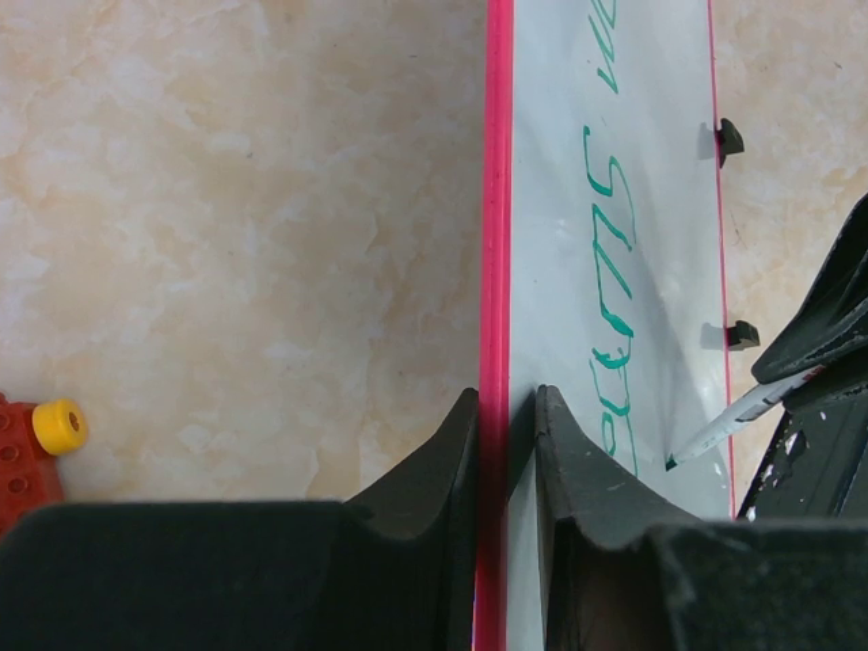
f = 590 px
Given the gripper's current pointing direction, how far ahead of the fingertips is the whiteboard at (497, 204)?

Still 31mm.

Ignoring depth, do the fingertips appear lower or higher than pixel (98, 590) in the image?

In the image, the fingertips appear higher than pixel (98, 590).

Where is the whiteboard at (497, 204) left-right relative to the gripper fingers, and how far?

Probably 3mm to the left.

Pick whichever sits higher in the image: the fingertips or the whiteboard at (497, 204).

The whiteboard at (497, 204) is higher in the image.

